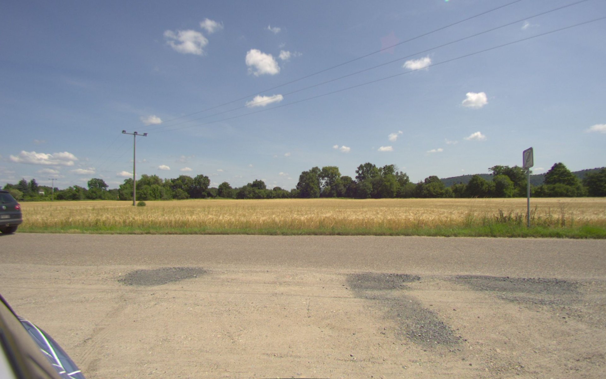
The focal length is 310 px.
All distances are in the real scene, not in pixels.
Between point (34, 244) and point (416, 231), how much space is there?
1157 centimetres

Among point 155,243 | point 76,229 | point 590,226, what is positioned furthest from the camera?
point 76,229

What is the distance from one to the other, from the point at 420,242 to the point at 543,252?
107 inches

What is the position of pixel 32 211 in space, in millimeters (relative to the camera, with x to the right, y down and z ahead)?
(-9447, 798, 11194)

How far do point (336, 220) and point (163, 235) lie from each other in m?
6.55

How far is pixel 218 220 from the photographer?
13095 millimetres

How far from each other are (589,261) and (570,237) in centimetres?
394

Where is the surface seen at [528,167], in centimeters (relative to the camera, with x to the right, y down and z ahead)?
(815, -72, 1116)

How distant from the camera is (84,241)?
31.7 ft

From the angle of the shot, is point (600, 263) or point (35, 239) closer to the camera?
point (600, 263)

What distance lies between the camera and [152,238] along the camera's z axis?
33.6 feet

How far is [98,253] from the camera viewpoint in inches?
303

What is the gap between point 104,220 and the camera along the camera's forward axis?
13894mm

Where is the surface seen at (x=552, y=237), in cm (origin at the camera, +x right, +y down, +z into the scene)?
(770, 145, 953)

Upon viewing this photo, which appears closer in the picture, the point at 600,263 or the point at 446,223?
the point at 600,263

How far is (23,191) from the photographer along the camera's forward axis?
11234 millimetres

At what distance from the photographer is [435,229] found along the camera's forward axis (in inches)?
425

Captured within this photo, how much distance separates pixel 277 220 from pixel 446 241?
20.7ft

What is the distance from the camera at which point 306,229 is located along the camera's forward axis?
12067 mm

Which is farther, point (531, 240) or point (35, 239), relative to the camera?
point (35, 239)

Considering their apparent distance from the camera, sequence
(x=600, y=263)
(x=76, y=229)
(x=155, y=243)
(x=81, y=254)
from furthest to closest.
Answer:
(x=76, y=229) > (x=155, y=243) > (x=81, y=254) > (x=600, y=263)

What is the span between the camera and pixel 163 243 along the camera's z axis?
9.14m

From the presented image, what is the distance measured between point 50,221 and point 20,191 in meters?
3.76
